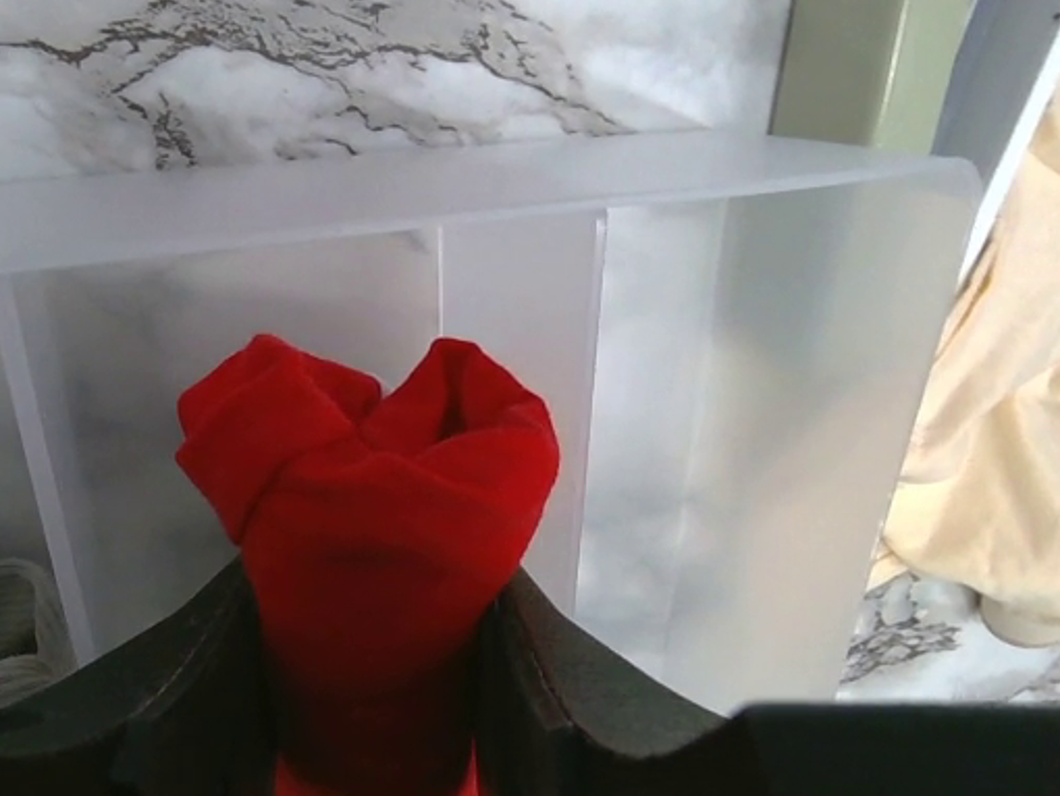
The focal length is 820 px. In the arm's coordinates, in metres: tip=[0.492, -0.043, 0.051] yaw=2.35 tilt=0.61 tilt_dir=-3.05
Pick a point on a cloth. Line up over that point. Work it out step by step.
Cloth: pixel (379, 514)
Going straight down, the gripper lands at: (379, 564)
Error right in the picture ≈ -0.012 m
Error up in the picture ≈ 0.028 m
Picture right, in the arm's axes = (cos(yaw), sin(yaw)) = (cos(2.35), sin(2.35)) = (-0.703, 0.711)
Picture up, in the arm's axes = (-sin(yaw), cos(yaw)) = (-0.711, -0.703)
Move = error right * picture right + error up * picture up = -0.012 * (-0.703, 0.711) + 0.028 * (-0.711, -0.703) = (-0.011, -0.028) m
Goal = tip + move = (0.492, -0.043) + (-0.011, -0.028) = (0.481, -0.071) m
Length of the move = sqrt((-0.011)^2 + (-0.028)^2) = 0.030 m
Lined up to begin with (within 0.02 m)? 0.030 >= 0.02, so no
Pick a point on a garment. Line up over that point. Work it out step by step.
Garment: pixel (979, 518)
Going straight down, the gripper lands at: (379, 564)
Error right in the picture ≈ 0.200 m
Error up in the picture ≈ -0.038 m, after correcting for the viewing angle (in raw pixels, the point is above the landing spot)
Picture right, in the arm's axes = (cos(yaw), sin(yaw)) = (cos(2.35), sin(2.35)) = (-0.703, 0.711)
Picture up, in the arm's axes = (-sin(yaw), cos(yaw)) = (-0.711, -0.703)
Move = error right * picture right + error up * picture up = 0.200 * (-0.703, 0.711) + (-0.038) * (-0.711, -0.703) = (-0.114, 0.169) m
Goal = tip + move = (0.492, -0.043) + (-0.114, 0.169) = (0.378, 0.126) m
Length of the move = sqrt((-0.114)^2 + 0.169^2) = 0.204 m
Lined up to begin with (within 0.02 m)? 0.204 >= 0.02, so no
